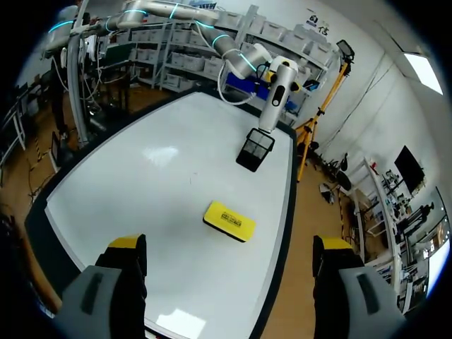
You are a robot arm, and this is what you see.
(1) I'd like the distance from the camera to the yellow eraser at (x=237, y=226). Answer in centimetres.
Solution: I'd estimate 30.2 centimetres.
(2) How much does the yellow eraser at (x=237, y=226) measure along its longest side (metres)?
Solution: About 0.108 metres, I think.
